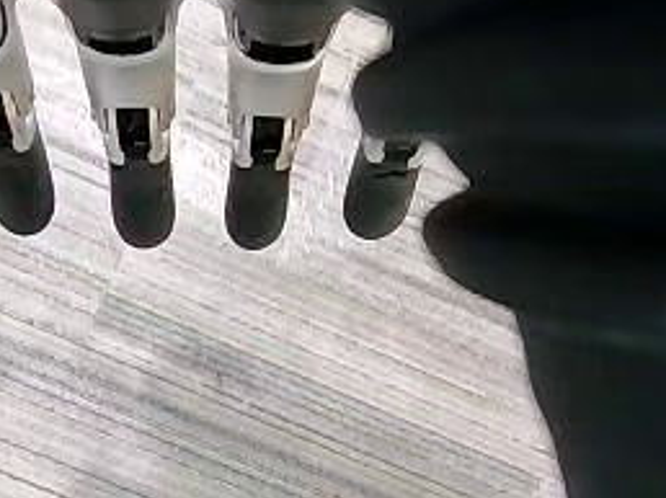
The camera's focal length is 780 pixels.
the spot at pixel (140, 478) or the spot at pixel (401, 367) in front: the spot at pixel (140, 478)
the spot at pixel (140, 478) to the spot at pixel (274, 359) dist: 0.145 m
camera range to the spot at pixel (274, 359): 0.630 m
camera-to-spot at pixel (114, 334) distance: 0.596 m
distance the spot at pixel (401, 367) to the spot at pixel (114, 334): 0.240 m
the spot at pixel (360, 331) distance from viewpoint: 0.660 m
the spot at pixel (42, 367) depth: 0.571 m
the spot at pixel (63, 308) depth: 0.591 m
